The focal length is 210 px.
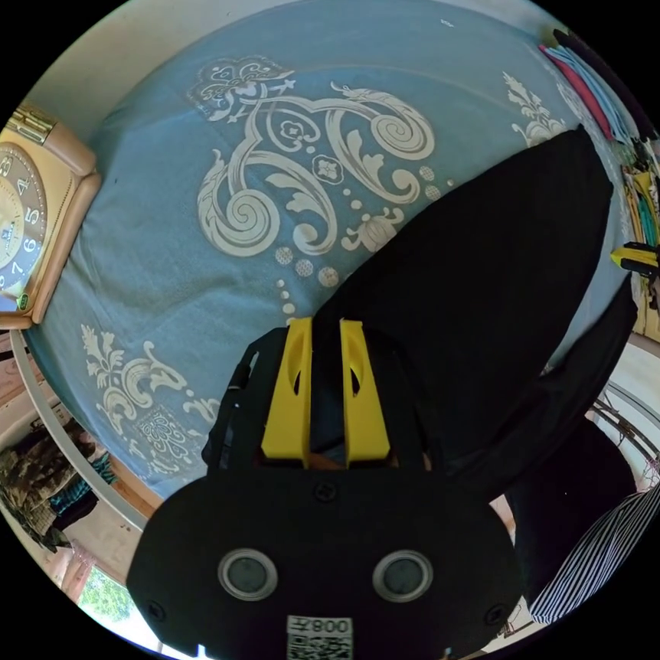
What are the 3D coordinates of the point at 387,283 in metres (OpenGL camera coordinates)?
(0.054, 0.044, -0.198)

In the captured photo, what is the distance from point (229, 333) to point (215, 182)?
0.160m

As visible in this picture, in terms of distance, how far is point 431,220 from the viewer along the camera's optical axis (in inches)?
7.17

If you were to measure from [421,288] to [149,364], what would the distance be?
33.7cm

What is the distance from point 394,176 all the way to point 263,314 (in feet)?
0.630

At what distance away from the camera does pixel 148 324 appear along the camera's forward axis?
202 mm

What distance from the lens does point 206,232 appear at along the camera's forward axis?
181 mm

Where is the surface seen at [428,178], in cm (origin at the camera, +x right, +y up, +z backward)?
(10.2, 15.5, -17.4)

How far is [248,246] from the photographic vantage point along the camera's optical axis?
189 millimetres

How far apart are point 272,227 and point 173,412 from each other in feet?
0.899

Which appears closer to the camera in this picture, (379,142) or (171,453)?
(379,142)

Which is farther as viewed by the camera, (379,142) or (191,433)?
(191,433)

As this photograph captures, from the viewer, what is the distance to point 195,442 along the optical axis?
25.3 centimetres

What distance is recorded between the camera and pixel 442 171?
17.1 cm

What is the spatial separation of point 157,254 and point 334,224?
196 mm

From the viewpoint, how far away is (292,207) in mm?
180

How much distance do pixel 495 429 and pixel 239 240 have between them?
1.294 feet

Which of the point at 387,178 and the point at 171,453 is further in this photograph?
the point at 171,453

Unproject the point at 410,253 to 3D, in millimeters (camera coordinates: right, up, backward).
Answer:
(77, 74, -190)

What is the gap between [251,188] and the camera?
6.78 inches

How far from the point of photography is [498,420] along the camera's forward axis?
0.224 meters
